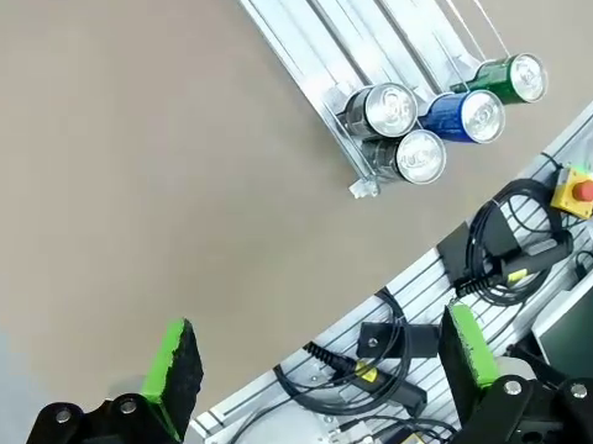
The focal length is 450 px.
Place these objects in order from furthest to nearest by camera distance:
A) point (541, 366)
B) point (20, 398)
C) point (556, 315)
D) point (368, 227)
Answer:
point (20, 398)
point (556, 315)
point (541, 366)
point (368, 227)

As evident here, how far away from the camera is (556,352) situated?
754 millimetres

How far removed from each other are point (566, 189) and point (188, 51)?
656 mm

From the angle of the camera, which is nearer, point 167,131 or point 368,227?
point 167,131

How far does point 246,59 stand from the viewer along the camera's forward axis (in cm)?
48.7

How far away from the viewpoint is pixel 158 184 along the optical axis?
0.494 meters

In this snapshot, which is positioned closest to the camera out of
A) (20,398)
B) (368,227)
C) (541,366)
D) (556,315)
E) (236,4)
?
(236,4)

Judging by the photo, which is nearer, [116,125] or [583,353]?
[116,125]

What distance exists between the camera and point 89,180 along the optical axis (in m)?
0.478

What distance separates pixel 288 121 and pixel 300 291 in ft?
0.676

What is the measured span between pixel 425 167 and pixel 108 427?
0.371m

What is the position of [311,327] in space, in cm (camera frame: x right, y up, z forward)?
(2.0, -13.4, 55.7)

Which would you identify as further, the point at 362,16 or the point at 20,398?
the point at 20,398

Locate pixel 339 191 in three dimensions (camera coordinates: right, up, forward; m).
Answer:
(0.051, 0.036, 0.533)

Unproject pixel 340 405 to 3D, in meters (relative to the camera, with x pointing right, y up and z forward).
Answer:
(0.076, -0.315, 0.722)

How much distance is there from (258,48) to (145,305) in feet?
1.092

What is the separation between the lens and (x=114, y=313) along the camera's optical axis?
509 mm

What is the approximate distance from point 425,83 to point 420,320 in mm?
417

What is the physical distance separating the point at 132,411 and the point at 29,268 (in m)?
0.471

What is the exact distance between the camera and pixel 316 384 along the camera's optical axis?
72.6 cm

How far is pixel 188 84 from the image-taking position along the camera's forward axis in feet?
1.575

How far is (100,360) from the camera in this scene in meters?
0.516

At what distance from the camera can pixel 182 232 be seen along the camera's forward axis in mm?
508
